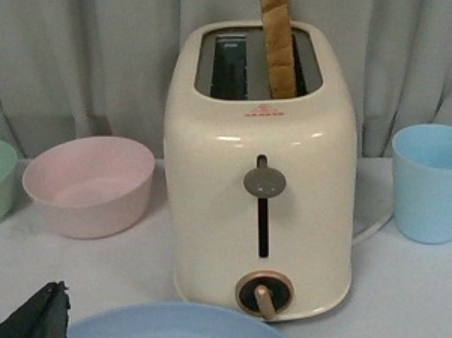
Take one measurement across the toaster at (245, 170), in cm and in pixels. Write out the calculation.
Physical span ≈ 12.1 cm
Edge pixels: (165, 170), (355, 170)
Span in the image = 355 − 165 = 190 px
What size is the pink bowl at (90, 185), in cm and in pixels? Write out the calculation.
Physical span ≈ 11.1 cm
Edge pixels: (24, 187), (150, 187)
Span in the image = 150 − 24 = 126 px
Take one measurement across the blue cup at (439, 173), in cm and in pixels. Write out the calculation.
Physical span ≈ 10.0 cm
Edge pixels: (439, 125), (439, 242)
Span in the image = 242 − 125 = 117 px
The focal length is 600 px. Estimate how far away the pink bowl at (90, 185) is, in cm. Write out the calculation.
Depth = focal length × physical span / span in the image = 600 × 11.1 / 126 = 52.9 cm
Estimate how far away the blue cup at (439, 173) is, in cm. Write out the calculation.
Depth = focal length × physical span / span in the image = 600 × 10.0 / 117 = 51.3 cm
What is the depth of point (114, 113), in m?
0.583
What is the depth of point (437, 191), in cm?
47.0
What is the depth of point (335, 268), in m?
0.407
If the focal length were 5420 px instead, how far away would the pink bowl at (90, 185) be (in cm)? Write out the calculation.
Depth = focal length × physical span / span in the image = 5420 × 11.1 / 126 = 477.5 cm
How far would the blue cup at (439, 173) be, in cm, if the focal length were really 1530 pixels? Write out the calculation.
Depth = focal length × physical span / span in the image = 1530 × 10.0 / 117 = 130.8 cm
